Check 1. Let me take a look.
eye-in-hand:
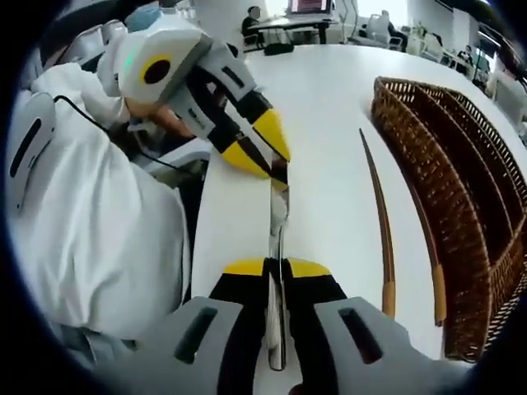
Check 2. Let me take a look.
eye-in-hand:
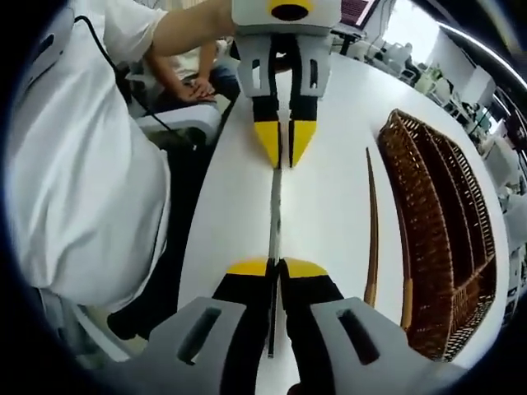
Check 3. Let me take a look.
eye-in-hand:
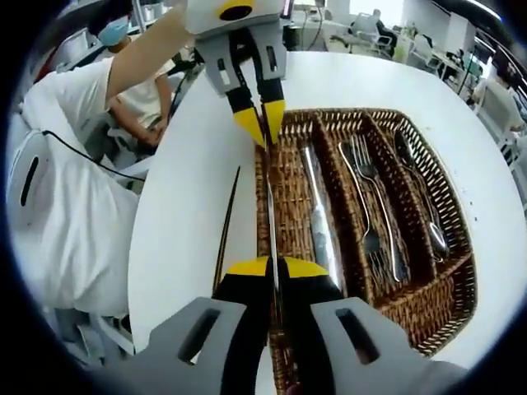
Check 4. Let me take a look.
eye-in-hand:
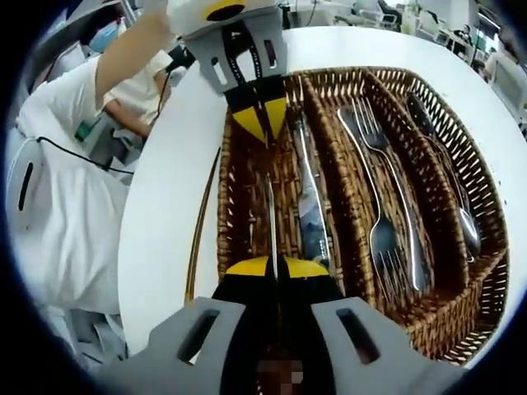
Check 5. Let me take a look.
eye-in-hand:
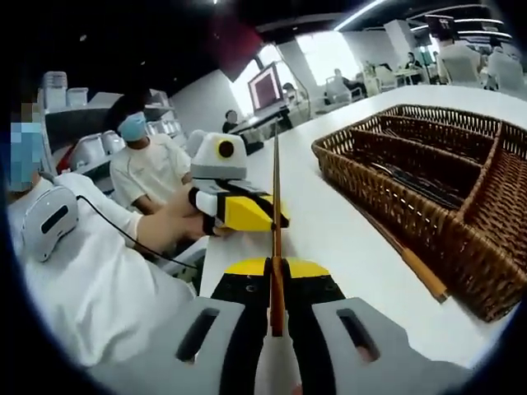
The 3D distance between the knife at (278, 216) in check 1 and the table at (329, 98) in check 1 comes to 0.20 m.
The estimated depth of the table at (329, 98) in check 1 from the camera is 0.23 m.
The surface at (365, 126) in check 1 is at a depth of 0.19 m.
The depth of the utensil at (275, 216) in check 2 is 0.14 m.
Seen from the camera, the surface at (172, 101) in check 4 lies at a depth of 0.33 m.
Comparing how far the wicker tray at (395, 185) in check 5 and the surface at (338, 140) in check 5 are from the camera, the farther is the surface at (338, 140) in check 5.
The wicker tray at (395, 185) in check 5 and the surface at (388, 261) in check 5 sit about 0.06 m from each other.
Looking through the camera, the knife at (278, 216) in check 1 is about 0.14 m away.
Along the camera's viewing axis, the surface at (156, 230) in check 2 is 0.21 m out.
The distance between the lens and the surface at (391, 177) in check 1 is 0.14 m.
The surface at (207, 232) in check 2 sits 0.13 m from the camera.
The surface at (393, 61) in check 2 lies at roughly 1.66 m from the camera.
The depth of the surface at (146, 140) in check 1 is 0.71 m.
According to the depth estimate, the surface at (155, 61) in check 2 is 0.40 m from the camera.
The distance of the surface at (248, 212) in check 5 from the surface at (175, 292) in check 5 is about 0.27 m.
